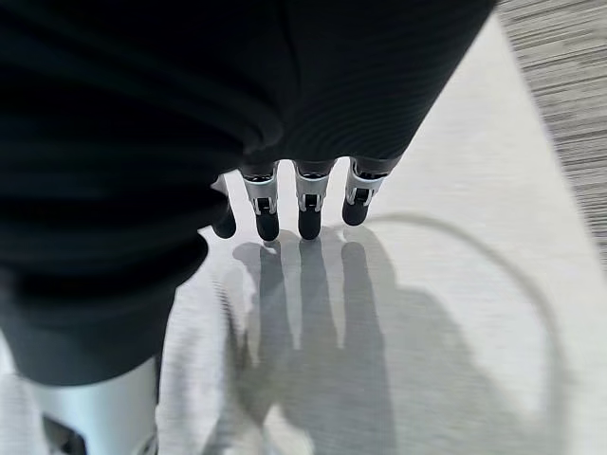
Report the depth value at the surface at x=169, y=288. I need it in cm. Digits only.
6.1
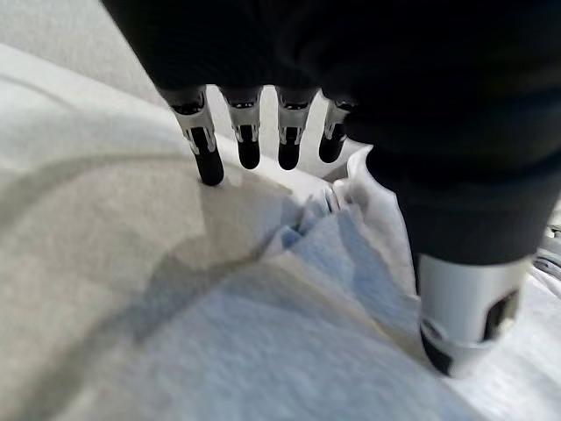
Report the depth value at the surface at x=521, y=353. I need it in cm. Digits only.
11.1
